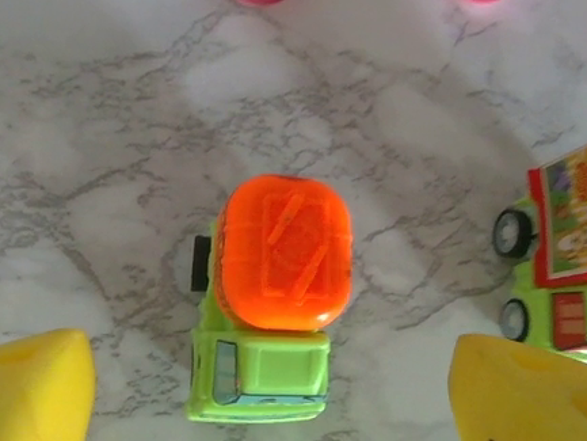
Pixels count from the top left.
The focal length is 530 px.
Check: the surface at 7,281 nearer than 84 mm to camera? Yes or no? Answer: no
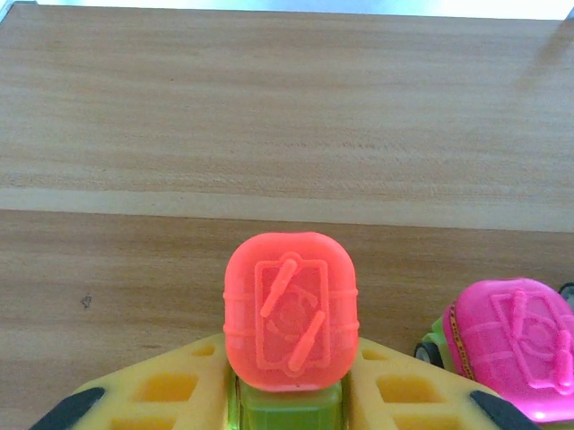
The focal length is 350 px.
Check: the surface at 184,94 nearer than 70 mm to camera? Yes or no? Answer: no
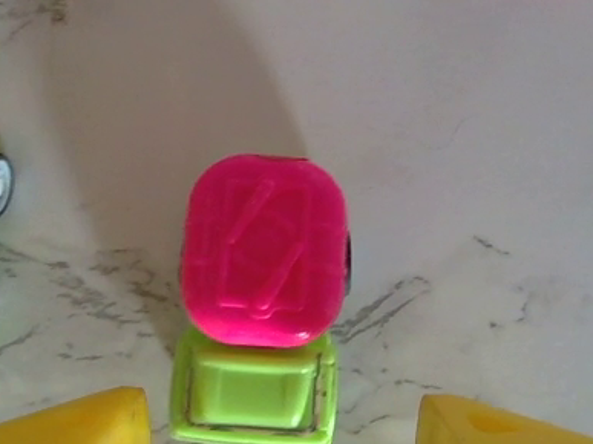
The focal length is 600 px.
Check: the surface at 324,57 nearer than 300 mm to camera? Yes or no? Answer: yes
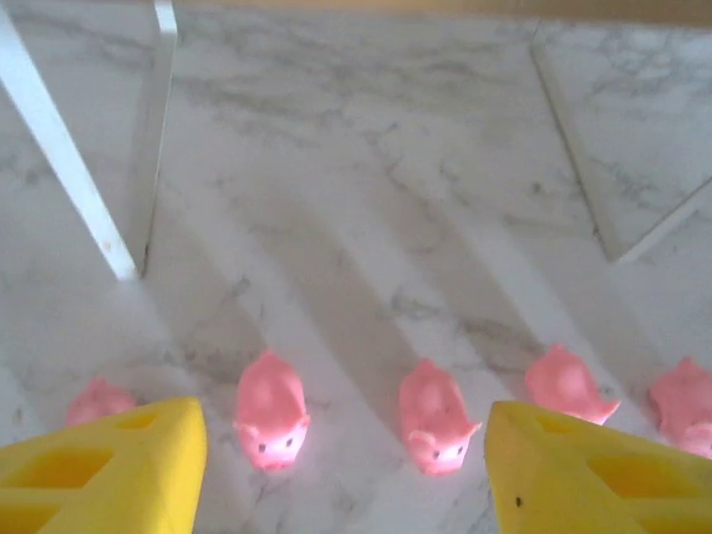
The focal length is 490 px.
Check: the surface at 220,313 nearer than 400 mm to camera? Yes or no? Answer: yes
